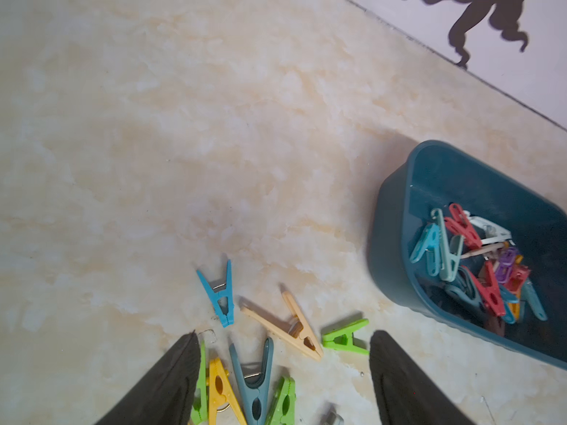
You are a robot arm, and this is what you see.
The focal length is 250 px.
In the gripper's forward direction, the gap from the tips to the green peg at 338,339 measures 9 cm.
The forward offset of the red clothespin at 459,226 from the gripper's fingertips along the approach axis is 19 cm.
To reach the red clothespin at 459,226, the hand has to go right.
The left-right offset of the green peg at 338,339 with respect to the end effector is 5 cm right.
